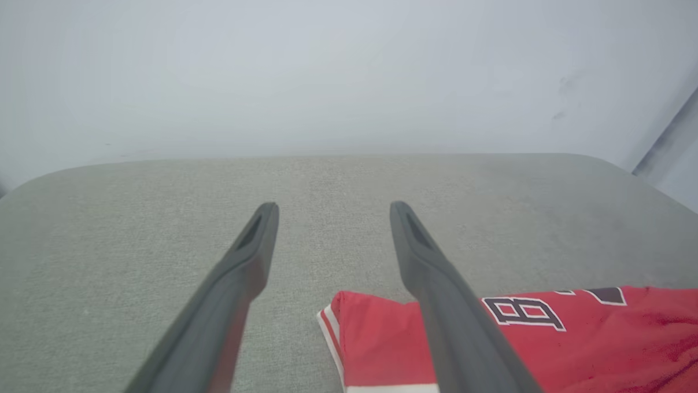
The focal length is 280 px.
Find the garment. Give the pixel, then the depth in millimeters.
=> (582, 339), 247mm
distance camera the spot at pixel (390, 254)
=> 307mm
Now find how far the spot at pixel (208, 167) is from the spot at pixel (477, 141).
=> 668mm
